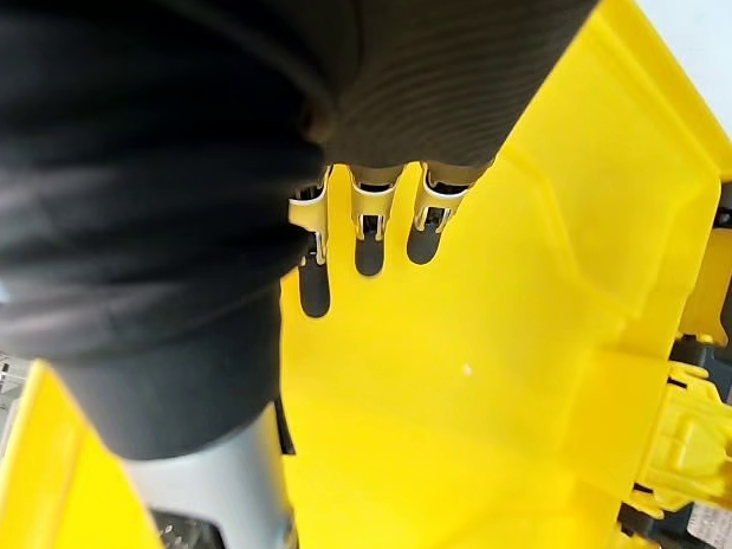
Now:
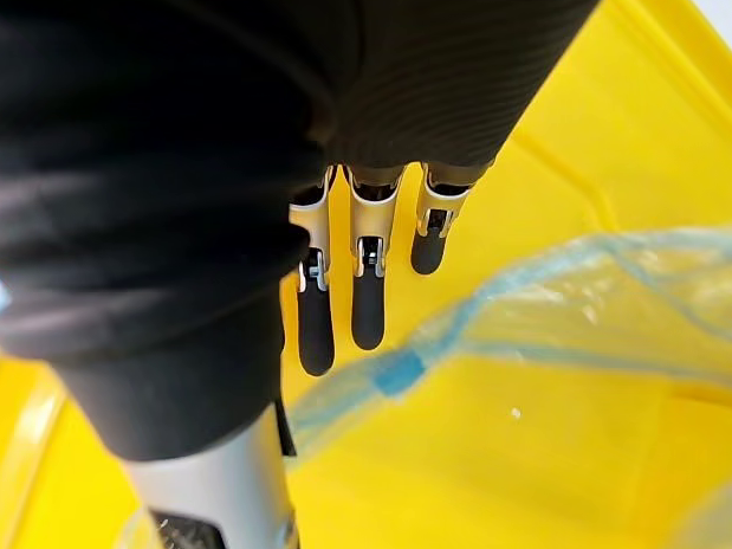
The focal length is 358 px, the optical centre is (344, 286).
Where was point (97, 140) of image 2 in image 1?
on the gripper
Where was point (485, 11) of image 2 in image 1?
on the gripper
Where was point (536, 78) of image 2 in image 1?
on the gripper
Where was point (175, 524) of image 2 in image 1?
on the gripper
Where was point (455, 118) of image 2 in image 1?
on the gripper
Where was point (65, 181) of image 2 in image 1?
on the gripper
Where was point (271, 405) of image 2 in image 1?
on the gripper
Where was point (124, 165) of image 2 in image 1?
on the gripper
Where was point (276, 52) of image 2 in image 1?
on the gripper
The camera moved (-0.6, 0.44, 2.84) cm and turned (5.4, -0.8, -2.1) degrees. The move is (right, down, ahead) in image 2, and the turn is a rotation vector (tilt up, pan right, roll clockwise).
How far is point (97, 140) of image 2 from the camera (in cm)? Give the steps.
Match in image 1: it moves with the camera, so can't triangulate
Estimated depth ≈ 4.0 cm
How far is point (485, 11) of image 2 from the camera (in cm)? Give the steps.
Match in image 1: it moves with the camera, so can't triangulate
Estimated depth ≈ 4.8 cm
